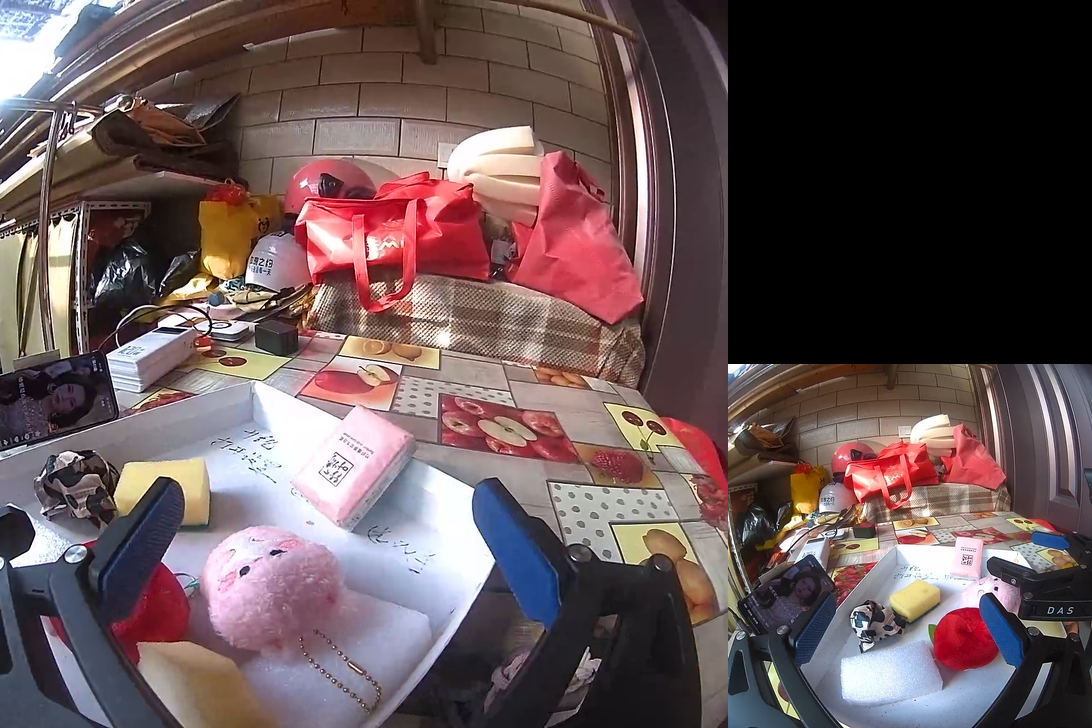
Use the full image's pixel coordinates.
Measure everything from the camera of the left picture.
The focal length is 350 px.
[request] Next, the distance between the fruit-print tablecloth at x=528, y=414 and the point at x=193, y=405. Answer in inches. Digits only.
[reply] 14.9
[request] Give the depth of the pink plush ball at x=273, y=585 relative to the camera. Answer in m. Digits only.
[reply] 0.109
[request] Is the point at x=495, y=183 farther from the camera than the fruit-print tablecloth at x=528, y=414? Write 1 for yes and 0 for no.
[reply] 1
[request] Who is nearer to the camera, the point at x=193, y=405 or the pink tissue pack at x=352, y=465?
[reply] pink tissue pack at x=352, y=465
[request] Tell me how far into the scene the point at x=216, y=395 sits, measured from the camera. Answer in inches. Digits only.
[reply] 11.2
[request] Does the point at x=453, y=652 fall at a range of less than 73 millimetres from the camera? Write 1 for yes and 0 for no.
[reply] 0
